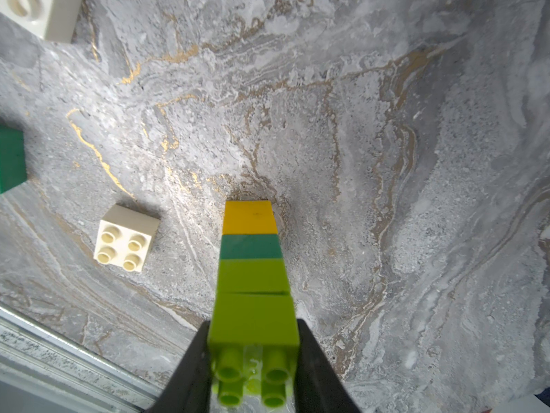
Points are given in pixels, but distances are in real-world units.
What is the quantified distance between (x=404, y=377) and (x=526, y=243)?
0.19 metres

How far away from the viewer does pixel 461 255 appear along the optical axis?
21.8 centimetres

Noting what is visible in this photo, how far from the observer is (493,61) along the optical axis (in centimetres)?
14.6

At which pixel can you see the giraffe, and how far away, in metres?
(251, 272), 0.107 metres

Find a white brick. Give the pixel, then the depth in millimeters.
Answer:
(127, 237), 139 millimeters

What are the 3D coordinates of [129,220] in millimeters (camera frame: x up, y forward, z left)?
(-8, 143, 95)

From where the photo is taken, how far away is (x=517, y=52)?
146 mm

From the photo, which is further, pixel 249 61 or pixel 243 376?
pixel 249 61

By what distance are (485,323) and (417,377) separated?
3.97 inches

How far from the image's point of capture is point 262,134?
143 mm

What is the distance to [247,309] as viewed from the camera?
0.294 ft

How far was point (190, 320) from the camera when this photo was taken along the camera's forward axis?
0.684ft

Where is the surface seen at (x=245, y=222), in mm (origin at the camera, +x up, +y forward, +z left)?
(-9, 139, 19)

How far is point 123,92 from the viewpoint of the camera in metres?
0.12

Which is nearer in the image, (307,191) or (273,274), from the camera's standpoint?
(273,274)

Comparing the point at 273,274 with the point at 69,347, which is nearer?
the point at 273,274

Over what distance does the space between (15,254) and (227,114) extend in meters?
0.18

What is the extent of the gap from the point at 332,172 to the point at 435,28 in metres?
0.09

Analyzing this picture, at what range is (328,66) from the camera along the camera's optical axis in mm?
132
